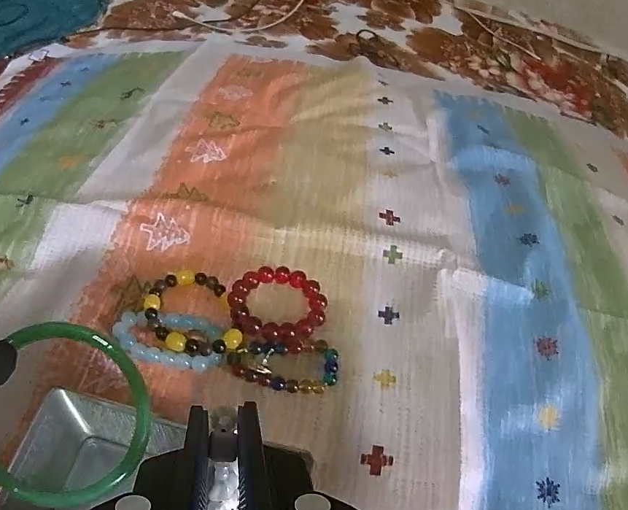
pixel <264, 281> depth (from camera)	345 millimetres.
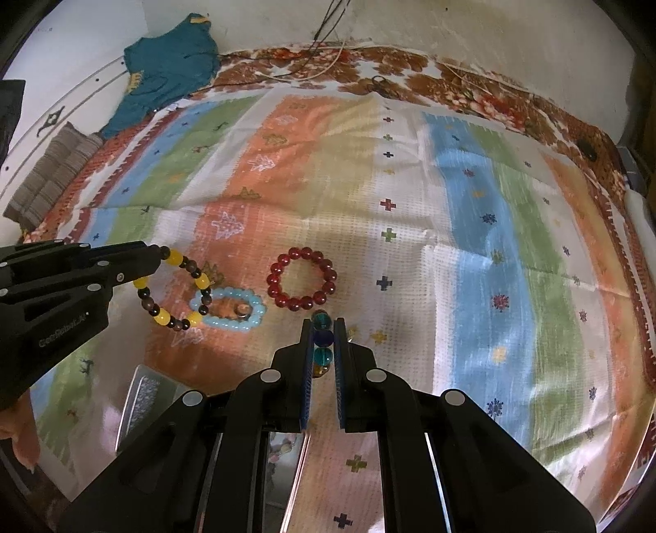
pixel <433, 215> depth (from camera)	293 millimetres.
